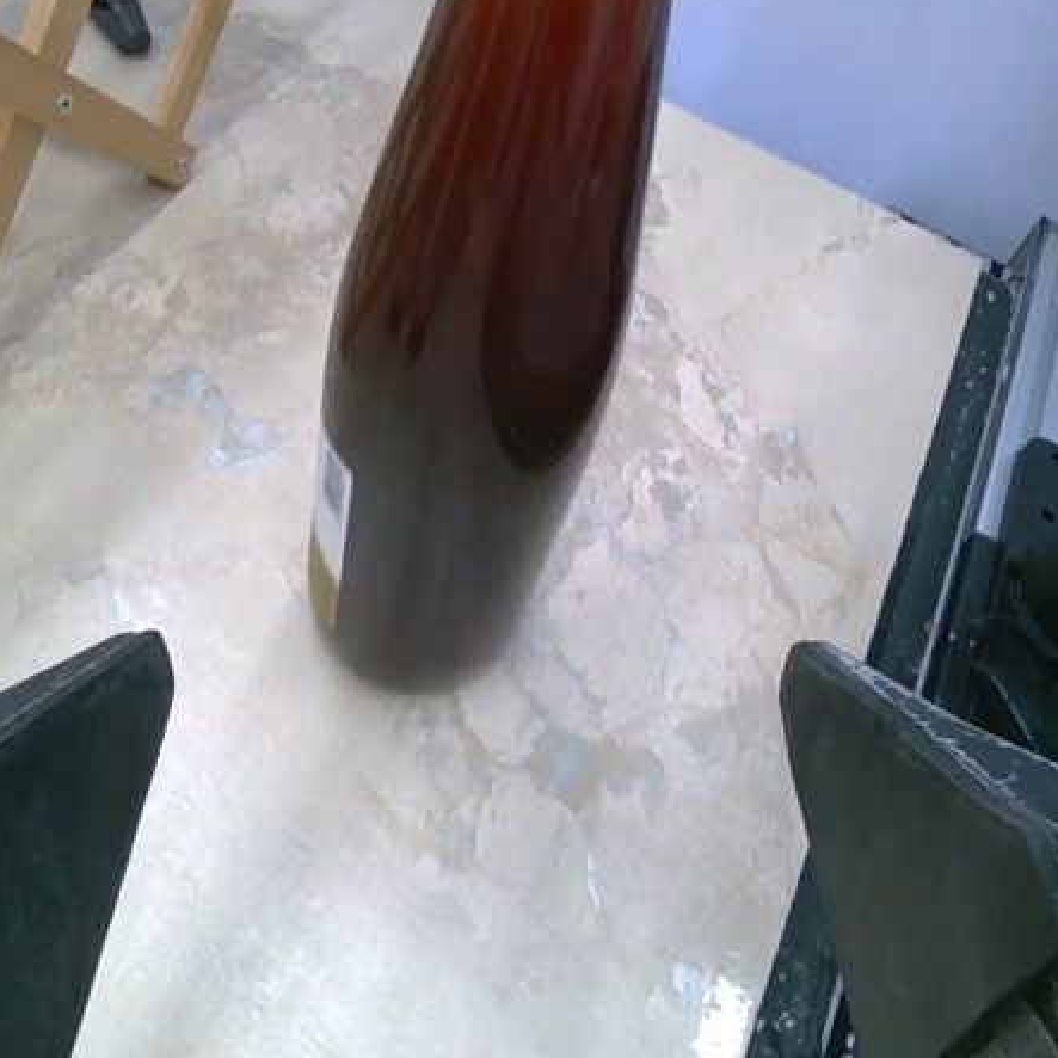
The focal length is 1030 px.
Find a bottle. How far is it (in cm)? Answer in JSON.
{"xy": [493, 251], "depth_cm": 21.3}
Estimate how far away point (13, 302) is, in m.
0.405
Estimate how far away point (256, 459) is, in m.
0.388
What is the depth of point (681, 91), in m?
0.656
